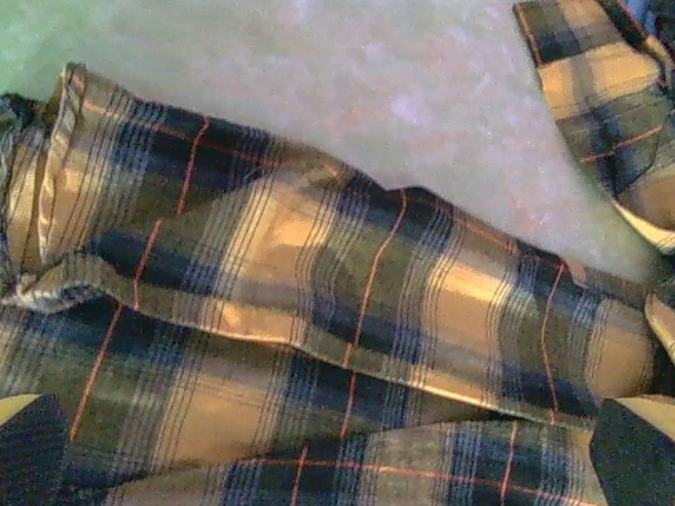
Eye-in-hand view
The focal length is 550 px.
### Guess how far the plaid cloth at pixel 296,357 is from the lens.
11.7 in

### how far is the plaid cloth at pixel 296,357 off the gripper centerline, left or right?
left 0.7 in

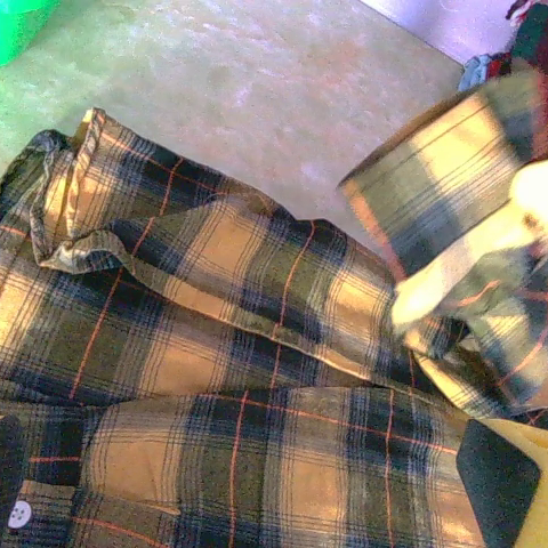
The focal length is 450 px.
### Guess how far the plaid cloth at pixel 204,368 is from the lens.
12.4 in

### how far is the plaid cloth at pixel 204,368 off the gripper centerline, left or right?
left 1.0 in

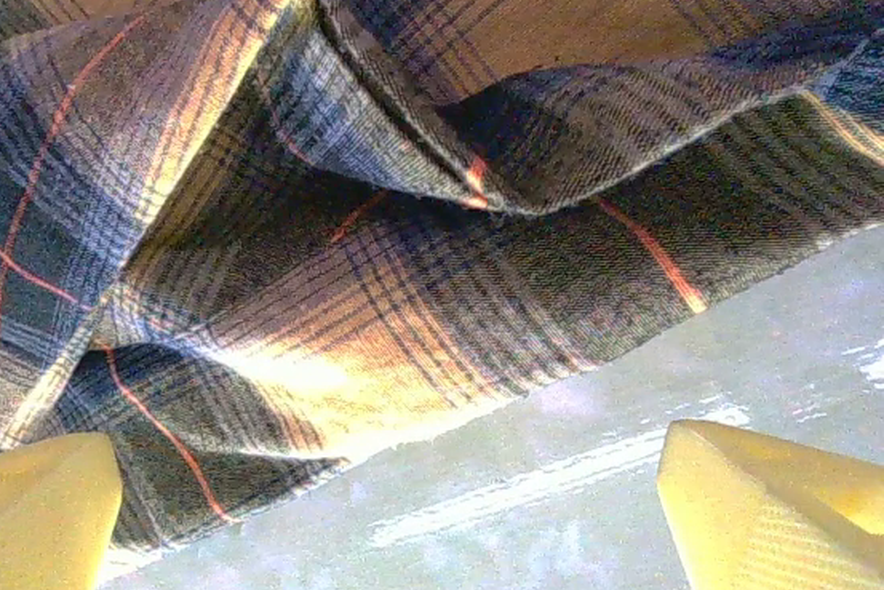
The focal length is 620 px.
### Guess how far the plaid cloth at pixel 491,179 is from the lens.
4.2 in

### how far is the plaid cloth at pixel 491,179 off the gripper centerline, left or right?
right 0.7 in

